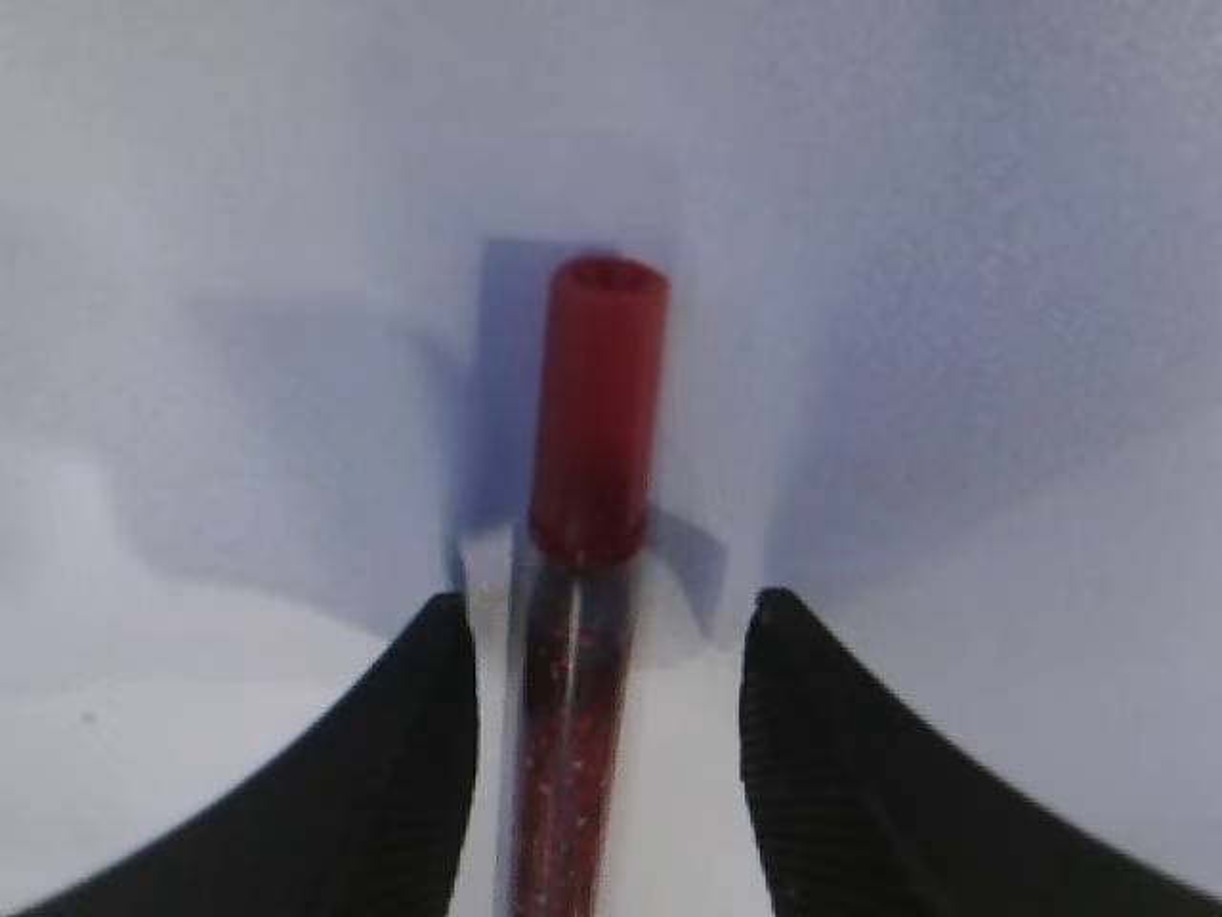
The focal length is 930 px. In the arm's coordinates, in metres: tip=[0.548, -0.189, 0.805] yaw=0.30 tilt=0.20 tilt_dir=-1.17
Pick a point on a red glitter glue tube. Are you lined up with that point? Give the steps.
Red glitter glue tube: at (575, 591)
Spot straight below the gripper: (606, 618)
Offset right in the image ≈ -0.004 m
Offset up in the image ≈ 0.010 m
Image right, in the arm's axes = (cos(yaw), sin(yaw)) = (cos(0.30), sin(0.30)) = (0.955, 0.296)
Image up, in the arm's axes = (-sin(yaw), cos(yaw)) = (-0.296, 0.955)
Move = offset right * image right + offset up * image up = -0.004 * (0.955, 0.296) + 0.010 * (-0.296, 0.955) = (-0.007, 0.008) m
Target = tip + move = (0.548, -0.189) + (-0.007, 0.008) = (0.541, -0.181) m
Length of the move = sqrt((-0.007)^2 + 0.008^2) = 0.011 m
Lined up (within 0.02 m)? 0.011 < 0.02, so yes
